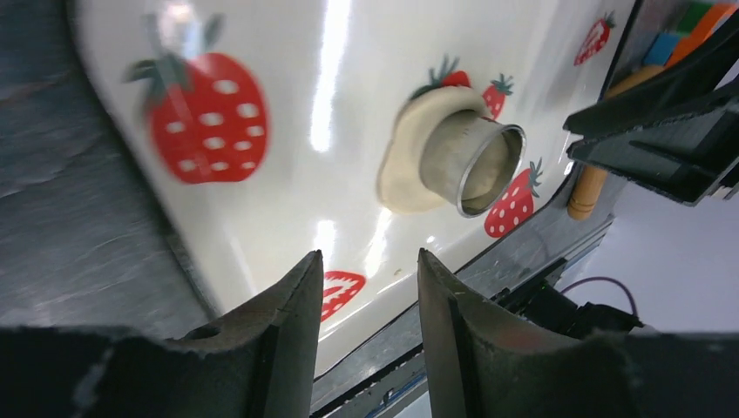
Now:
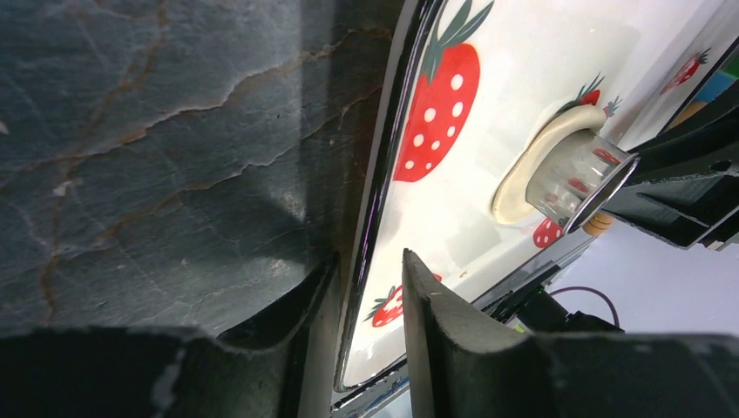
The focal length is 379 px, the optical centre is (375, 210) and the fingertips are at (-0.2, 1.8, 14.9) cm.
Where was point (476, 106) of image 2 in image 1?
[274, 105]
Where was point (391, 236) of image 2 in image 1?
[252, 238]
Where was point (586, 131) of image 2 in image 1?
[470, 112]
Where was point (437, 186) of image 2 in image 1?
[283, 182]
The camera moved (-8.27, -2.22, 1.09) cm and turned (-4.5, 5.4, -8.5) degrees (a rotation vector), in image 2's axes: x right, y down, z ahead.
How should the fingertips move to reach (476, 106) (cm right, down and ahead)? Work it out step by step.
Same point in image 1: (274, 105)
Lens distortion: small
Corrected for the turn = (274, 105) rotated by (4.5, -5.4, 8.5) degrees = (251, 51)
Parallax in x = 251 − 476 = -225 px
Pixels from centre = 251 − 375 = -124 px
Depth = (focal length × move right − pixels from centre × move ahead) / parallax = (379 × (-8.27) − (-124) × 1.09) / (-225) = (-3134.33 − (-135.16)) / (-225) = -2999.17 / (-225) = 13.3 cm
Right of the camera = (x − centre x) × depth / focal length = (476 − 375) × 13.3 / 379 = 3.5 cm
Down from the camera = (y − centre y) × depth / focal length = (106 − 210) × 13.3 / 379 = -3.6 cm
Offset = (right, down, depth) − fingertips = (3.5, -3.6, 13.3) − (-0.2, 1.8, 14.9) = (3.7, -5.4, -1.6) cm
Between the fingers? no
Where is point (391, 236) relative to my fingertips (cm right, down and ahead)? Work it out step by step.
Same point in image 1: (252, 238)
Lens distortion: small
Corrected for the turn = (252, 238) rotated by (4.5, -5.4, 8.5) degrees = (211, 187)
Parallax in x = 211 − 391 = -180 px
Pixels from centre = 211 − 375 = -164 px
Depth = (focal length × move right − pixels from centre × move ahead) / parallax = (379 × (-8.27) − (-164) × 1.09) / (-180) = (-3134.33 − (-178.76)) / (-180) = -2955.57 / (-180) = 16.4 cm
Right of the camera = (x − centre x) × depth / focal length = (391 − 375) × 16.4 / 379 = 0.7 cm
Down from the camera = (y − centre y) × depth / focal length = (236 − 210) × 16.4 / 379 = 1.1 cm
Offset = (right, down, depth) − fingertips = (0.7, 1.1, 16.4) − (-0.2, 1.8, 14.9) = (0.9, -0.7, 1.5) cm
Between the fingers? maybe
